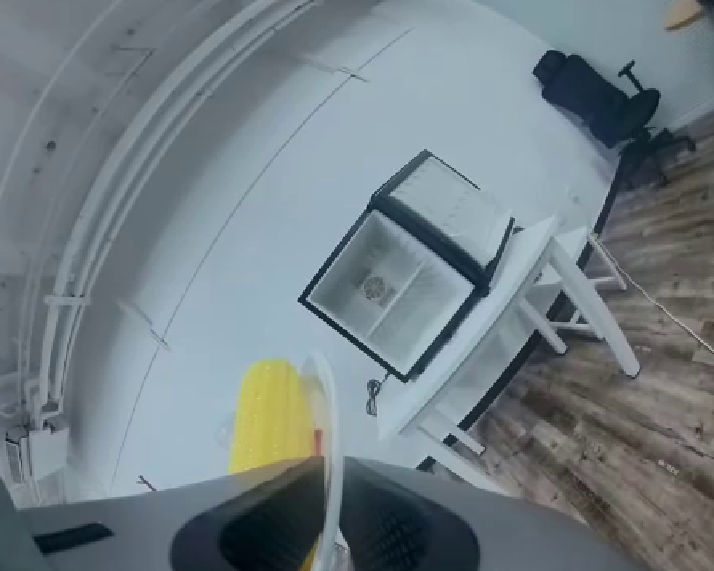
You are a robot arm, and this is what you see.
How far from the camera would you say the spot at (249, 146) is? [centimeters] About 159.8 centimeters from the camera.
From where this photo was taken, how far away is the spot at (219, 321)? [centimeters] It's roughly 148.0 centimeters from the lens.
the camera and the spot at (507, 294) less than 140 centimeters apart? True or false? True.
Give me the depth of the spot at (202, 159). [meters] Maybe 1.594 meters.
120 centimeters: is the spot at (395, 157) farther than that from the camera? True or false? True.
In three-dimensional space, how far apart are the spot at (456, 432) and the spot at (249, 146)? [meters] Roughly 2.265 meters.
